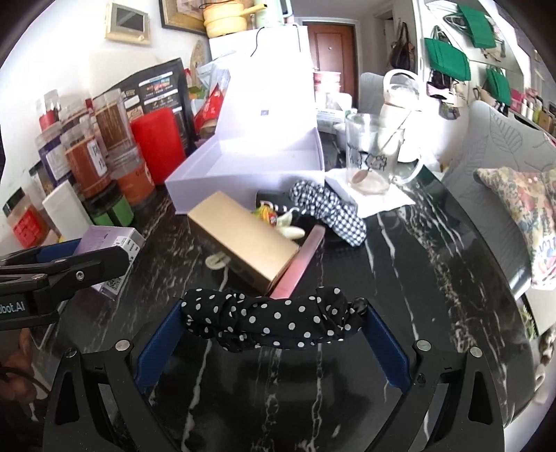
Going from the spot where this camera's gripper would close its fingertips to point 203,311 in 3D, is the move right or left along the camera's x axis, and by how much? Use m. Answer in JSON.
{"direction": "left", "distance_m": 0.036}

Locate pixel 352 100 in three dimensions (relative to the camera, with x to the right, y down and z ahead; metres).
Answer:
(1.436, -2.474, 3.100)

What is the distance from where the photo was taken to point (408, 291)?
17.4 centimetres

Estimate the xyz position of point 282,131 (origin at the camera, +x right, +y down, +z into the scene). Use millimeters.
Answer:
(19, -220, 406)

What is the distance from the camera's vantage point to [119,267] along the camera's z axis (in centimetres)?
10.3

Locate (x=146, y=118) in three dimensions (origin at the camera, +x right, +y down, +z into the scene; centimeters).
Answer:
(-24.3, -22.8, 31.0)

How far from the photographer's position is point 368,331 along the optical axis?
95 mm

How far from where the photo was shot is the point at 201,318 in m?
0.096

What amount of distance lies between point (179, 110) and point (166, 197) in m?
0.237

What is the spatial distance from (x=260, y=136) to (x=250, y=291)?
13.65 inches

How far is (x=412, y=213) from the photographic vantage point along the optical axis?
0.837 feet

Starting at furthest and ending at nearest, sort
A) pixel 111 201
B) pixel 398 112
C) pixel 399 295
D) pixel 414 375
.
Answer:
1. pixel 398 112
2. pixel 111 201
3. pixel 399 295
4. pixel 414 375

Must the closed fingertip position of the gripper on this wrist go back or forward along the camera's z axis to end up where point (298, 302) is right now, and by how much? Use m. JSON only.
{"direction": "back", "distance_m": 0.031}

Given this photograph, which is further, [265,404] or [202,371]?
[202,371]

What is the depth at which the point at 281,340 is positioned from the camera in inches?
3.58

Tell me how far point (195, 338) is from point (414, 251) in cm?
24.6

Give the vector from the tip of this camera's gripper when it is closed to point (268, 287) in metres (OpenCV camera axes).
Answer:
(-0.006, 0.006, 0.048)

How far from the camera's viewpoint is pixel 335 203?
0.704ft

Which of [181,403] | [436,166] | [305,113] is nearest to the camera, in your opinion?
[181,403]

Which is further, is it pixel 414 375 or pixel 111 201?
pixel 111 201

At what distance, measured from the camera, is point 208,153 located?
0.393 meters

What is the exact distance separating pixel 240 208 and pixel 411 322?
192mm

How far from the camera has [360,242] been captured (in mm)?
216

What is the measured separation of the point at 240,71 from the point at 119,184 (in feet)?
1.418

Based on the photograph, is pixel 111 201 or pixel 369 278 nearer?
pixel 369 278

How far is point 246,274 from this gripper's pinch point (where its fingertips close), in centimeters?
6.1

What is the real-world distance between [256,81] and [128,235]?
0.520 meters
